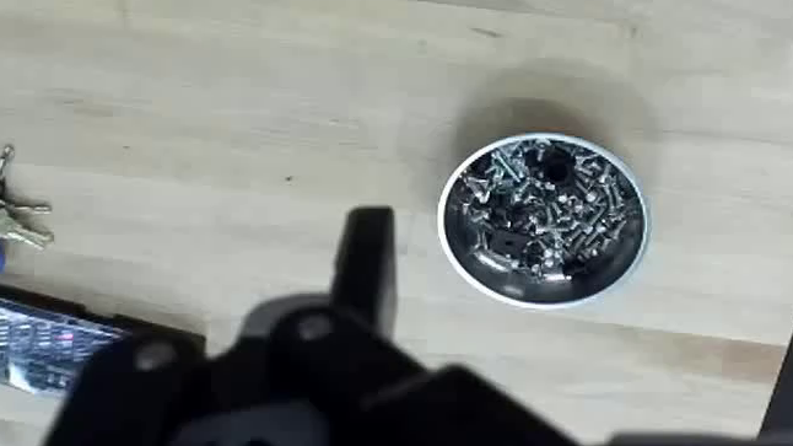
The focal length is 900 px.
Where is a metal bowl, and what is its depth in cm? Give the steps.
Position in the image: (545, 230)
Edges: (437, 221), (649, 221)
Span in the image = 649 - 437 = 212 px
Physical span ~ 14.8 cm
Depth = focal length * physical span / span in the image = 900 * 14.8 / 212 = 62.8 cm
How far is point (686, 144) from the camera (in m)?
0.63
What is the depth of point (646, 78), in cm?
61.0
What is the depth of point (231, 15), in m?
0.62
